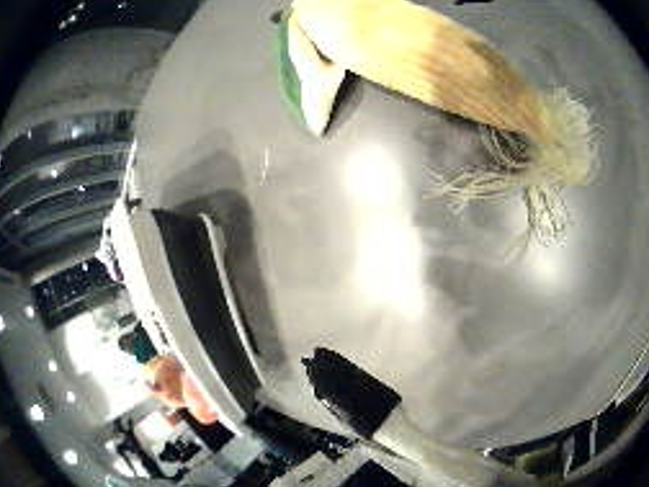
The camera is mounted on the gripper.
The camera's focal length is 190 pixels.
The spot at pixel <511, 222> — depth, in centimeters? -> 9.8
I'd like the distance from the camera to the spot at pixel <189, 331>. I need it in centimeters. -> 17.0
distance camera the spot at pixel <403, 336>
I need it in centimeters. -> 16.2
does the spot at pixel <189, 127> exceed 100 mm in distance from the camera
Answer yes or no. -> Yes.
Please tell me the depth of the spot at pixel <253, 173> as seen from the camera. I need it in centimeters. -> 19.8
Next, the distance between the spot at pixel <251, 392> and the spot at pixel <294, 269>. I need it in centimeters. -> 22.9
